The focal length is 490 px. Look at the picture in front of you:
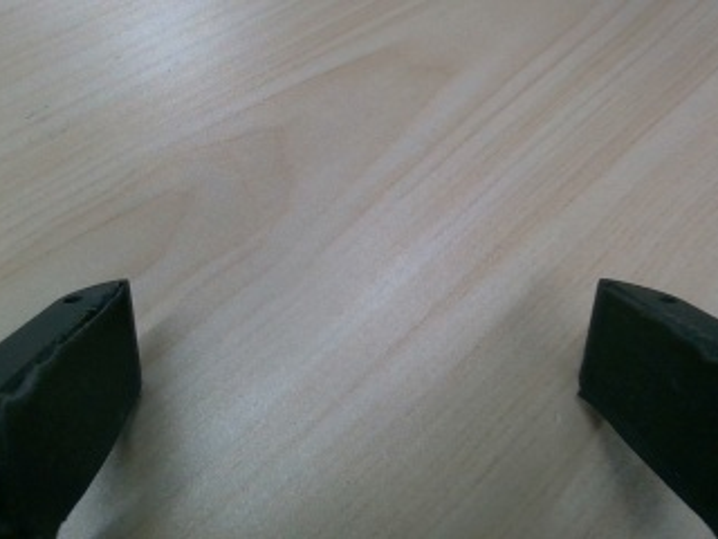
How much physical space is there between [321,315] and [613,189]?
82 mm

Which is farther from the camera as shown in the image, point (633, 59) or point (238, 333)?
point (633, 59)

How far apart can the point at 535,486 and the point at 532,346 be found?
0.092 feet

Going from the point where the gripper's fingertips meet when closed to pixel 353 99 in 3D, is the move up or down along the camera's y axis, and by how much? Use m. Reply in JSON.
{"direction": "up", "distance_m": 0.055}

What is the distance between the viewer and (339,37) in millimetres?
149

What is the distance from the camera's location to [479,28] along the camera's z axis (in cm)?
15.6

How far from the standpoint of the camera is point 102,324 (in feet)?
0.232

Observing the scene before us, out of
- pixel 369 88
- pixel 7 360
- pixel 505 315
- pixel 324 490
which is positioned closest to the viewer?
pixel 7 360

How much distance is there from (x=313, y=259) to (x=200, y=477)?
0.052m

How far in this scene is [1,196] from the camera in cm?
11.3

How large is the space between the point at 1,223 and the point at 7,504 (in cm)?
8.4

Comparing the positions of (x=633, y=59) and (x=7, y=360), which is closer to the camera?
(x=7, y=360)

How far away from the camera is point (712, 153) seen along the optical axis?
0.139 m

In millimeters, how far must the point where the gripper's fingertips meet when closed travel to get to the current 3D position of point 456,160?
48

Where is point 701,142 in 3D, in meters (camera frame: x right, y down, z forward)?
(0.092, -0.034, 0.141)

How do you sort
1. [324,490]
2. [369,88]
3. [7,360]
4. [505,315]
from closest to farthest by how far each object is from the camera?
[7,360]
[324,490]
[505,315]
[369,88]

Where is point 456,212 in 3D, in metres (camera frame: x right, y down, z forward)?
(0.024, -0.014, 0.123)

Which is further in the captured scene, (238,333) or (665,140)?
(665,140)

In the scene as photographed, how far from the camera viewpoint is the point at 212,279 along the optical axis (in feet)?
0.355

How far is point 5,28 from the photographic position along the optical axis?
0.461 ft

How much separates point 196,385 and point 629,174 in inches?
4.71

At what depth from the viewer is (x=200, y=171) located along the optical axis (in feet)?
0.399

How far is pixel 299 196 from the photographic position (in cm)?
12.1

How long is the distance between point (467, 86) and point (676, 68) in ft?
0.212

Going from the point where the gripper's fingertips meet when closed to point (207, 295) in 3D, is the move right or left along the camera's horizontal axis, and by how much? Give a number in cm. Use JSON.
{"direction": "left", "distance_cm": 3.2}

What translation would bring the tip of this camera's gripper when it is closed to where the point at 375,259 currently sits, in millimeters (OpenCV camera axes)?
(5, -10, 1)

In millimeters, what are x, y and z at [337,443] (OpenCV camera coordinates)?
(-4, 34, 95)
